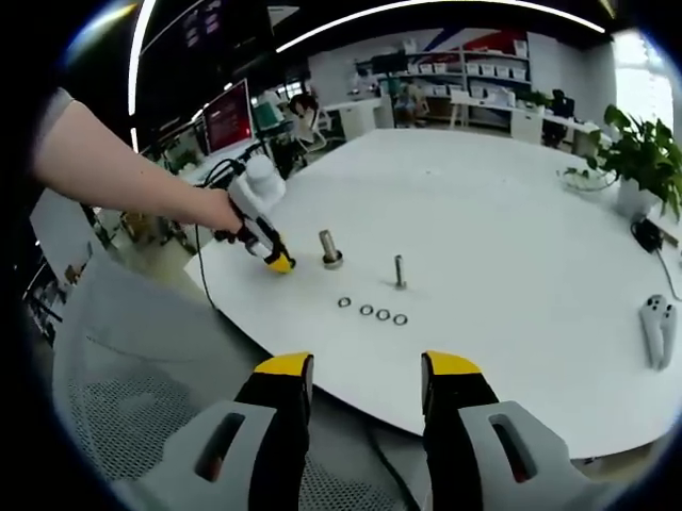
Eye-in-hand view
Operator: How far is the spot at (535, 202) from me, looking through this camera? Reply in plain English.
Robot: The camera is separated from the spot at (535, 202) by 413mm.
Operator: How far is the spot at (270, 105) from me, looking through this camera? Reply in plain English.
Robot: The camera is separated from the spot at (270, 105) by 1685mm.
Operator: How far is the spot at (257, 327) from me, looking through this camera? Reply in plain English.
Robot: The camera is separated from the spot at (257, 327) by 315mm.
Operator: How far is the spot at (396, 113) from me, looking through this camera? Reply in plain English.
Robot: The camera is separated from the spot at (396, 113) by 3637mm.
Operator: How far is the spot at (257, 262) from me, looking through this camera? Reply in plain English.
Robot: The camera is separated from the spot at (257, 262) by 438mm.
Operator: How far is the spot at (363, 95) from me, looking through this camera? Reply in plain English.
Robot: The camera is separated from the spot at (363, 95) by 4256mm.
